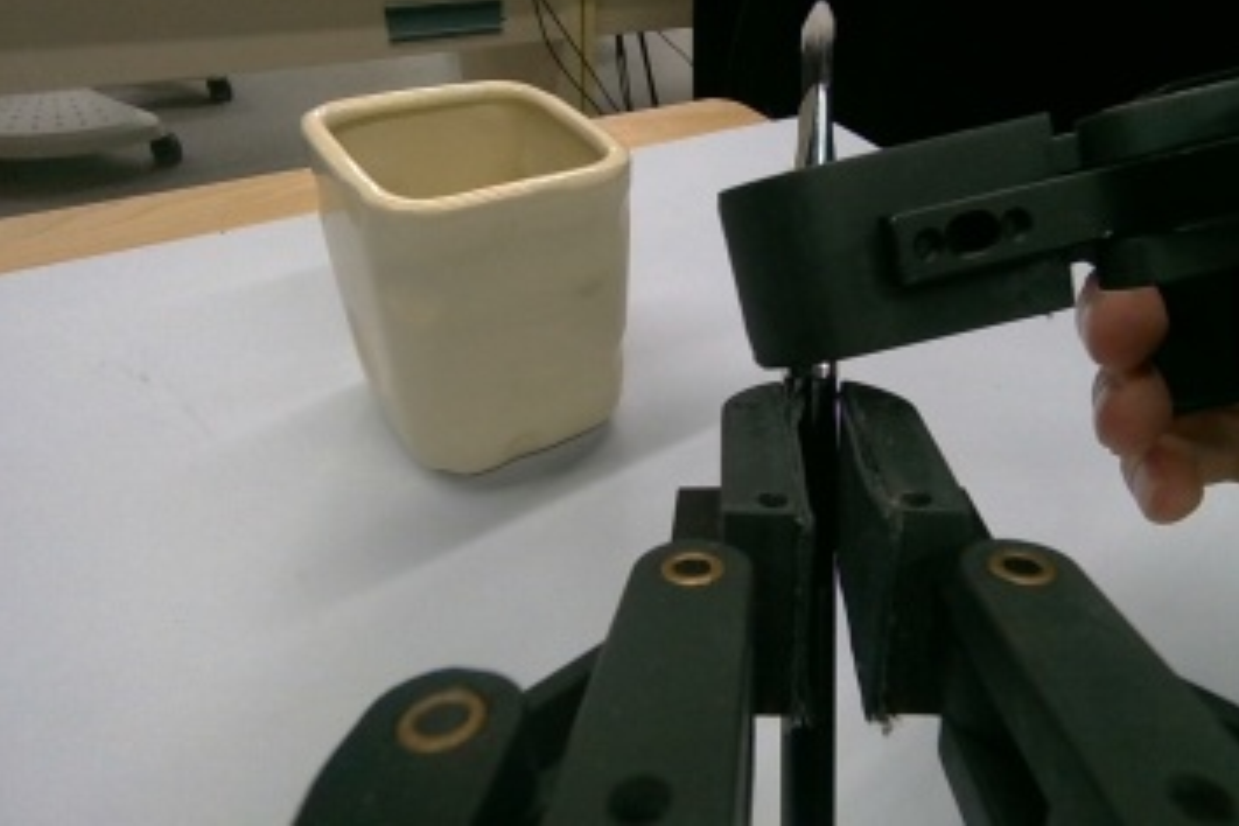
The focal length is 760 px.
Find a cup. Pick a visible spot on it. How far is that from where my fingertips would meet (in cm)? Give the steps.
Where the fingertips would meet: pixel (800, 456), depth ~ 11.4 cm
Cup: pixel (470, 281), depth ~ 21.3 cm
Forward = object depth - fingertip depth = 21.3 - 11.4 = 9.9 cm
Right of the fingertips ~ -8.4 cm
Down from the fingertips ~ -4.3 cm
Total distance = sqrt(forward**2 + right**2 + down**2) = sqrt(9.9**2 + (-8.4)**2 + (-4.3)**2) = 13.7 cm
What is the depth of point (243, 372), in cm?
29.5
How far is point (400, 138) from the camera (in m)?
0.252
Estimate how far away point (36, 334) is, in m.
0.298
